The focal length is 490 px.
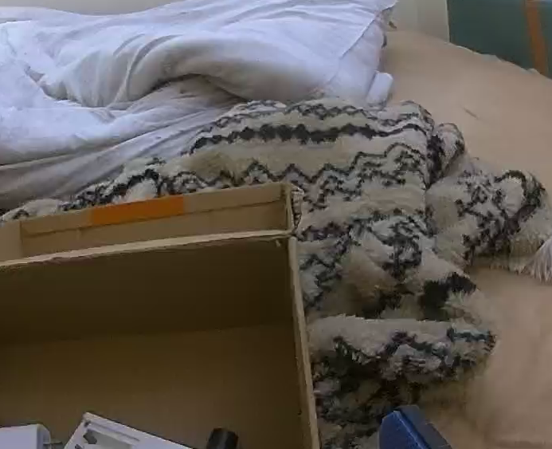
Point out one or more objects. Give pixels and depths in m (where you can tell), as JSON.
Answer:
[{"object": "open cardboard box", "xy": [297, 358]}, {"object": "white plug adapter", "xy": [17, 447], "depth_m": 0.288}, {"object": "patterned fuzzy blanket", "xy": [383, 227], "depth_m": 0.423}, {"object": "white duvet", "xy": [103, 84], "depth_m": 0.802}]

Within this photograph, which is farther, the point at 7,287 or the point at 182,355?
the point at 182,355

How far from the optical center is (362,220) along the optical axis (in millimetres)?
449

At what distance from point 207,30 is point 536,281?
0.639 meters

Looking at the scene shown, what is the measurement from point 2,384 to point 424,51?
1.426 m

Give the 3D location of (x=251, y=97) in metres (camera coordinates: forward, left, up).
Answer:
(0.789, 0.036, 0.208)

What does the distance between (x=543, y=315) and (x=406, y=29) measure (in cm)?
170.7

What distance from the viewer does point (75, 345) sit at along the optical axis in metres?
0.374

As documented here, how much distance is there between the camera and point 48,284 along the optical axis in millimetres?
321

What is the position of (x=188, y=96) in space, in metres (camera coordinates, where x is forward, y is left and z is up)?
(0.780, 0.138, 0.212)

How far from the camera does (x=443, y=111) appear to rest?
93.1 centimetres

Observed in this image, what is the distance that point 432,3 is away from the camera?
1.706 m

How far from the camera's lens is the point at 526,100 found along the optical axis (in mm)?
963

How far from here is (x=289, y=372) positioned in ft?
1.148

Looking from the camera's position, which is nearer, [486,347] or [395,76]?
[486,347]

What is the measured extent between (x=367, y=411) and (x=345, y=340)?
57 mm

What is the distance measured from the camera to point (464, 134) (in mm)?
817

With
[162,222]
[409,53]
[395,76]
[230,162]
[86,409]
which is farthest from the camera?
[409,53]
